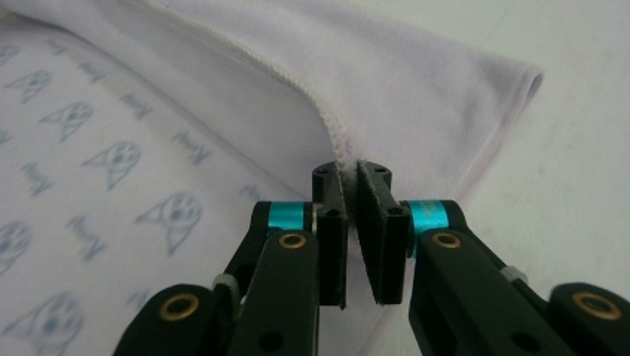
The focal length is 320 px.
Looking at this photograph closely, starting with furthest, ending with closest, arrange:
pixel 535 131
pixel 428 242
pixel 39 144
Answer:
pixel 39 144
pixel 535 131
pixel 428 242

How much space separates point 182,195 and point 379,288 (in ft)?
0.37

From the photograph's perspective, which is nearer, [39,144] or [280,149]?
[280,149]

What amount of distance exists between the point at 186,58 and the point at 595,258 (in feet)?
0.69

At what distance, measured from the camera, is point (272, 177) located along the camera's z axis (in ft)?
0.49

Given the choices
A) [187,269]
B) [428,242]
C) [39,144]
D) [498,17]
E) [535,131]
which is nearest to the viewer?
[428,242]

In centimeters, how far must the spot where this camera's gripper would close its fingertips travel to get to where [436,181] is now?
4.9

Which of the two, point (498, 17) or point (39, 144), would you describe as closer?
point (39, 144)

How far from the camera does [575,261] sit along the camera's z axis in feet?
0.41

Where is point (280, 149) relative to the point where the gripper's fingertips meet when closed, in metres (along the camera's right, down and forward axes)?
(-0.024, -0.019, 0.026)

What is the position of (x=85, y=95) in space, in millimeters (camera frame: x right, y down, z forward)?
(-144, -52, 202)

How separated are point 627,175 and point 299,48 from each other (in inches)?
6.85

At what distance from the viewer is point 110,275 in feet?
0.45

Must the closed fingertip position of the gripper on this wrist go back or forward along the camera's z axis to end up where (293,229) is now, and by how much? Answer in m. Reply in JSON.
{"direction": "back", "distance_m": 0.039}

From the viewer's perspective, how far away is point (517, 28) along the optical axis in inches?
7.81

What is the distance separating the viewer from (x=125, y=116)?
189 mm

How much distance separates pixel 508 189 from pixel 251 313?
13.4cm

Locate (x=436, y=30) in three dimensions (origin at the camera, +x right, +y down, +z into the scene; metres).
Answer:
(0.077, -0.094, 0.205)

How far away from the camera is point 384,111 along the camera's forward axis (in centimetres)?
16.2

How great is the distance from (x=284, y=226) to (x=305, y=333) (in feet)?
0.12

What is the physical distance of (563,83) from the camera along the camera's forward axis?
0.563 ft

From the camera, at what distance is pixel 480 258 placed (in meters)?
0.06

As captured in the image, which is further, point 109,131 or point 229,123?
point 109,131

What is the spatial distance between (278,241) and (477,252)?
0.04 m

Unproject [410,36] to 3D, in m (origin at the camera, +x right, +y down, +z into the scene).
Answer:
(0.055, -0.080, 0.183)

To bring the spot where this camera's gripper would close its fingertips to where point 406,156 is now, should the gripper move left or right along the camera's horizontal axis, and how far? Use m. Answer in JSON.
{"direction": "right", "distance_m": 0.032}

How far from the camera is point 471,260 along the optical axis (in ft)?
0.20
